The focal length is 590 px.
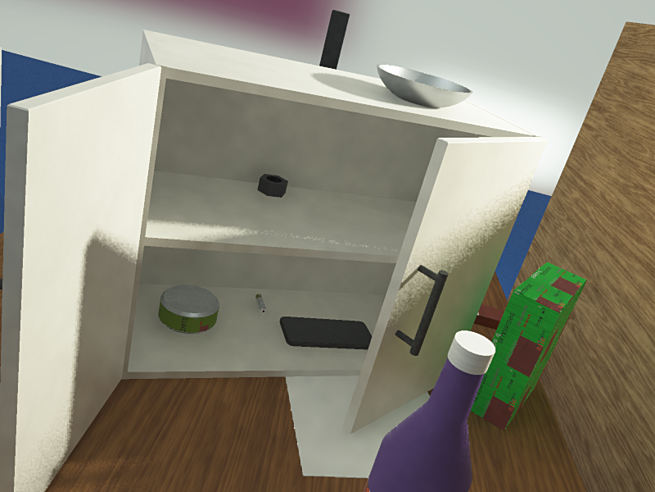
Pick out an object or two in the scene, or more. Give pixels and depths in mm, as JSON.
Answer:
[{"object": "bowl", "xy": [420, 90], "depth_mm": 728}, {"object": "box", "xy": [526, 341], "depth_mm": 793}, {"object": "nut", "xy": [273, 185], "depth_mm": 870}, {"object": "can", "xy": [188, 309], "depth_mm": 835}]

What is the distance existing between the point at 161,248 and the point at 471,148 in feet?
1.675

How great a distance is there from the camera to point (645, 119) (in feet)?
4.376

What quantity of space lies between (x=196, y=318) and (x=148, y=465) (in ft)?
0.779

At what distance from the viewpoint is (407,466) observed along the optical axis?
0.444 metres

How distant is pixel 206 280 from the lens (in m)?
0.967

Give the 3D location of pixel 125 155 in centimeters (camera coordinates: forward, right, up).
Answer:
(55.1, -18.8, 8.4)

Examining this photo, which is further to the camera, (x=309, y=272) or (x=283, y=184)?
(x=309, y=272)

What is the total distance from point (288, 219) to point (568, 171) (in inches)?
45.85

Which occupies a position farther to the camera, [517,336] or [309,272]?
[309,272]

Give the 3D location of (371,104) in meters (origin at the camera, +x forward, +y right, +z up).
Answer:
(0.682, 0.051, 0.163)

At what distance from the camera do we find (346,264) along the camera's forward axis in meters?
1.043

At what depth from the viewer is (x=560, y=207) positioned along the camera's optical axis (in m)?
1.683

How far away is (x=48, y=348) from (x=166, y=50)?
36.0 cm

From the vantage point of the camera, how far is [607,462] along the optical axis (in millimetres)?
1139

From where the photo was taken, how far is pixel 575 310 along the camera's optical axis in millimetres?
1432

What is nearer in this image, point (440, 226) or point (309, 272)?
point (440, 226)

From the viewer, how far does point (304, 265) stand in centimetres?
101.5
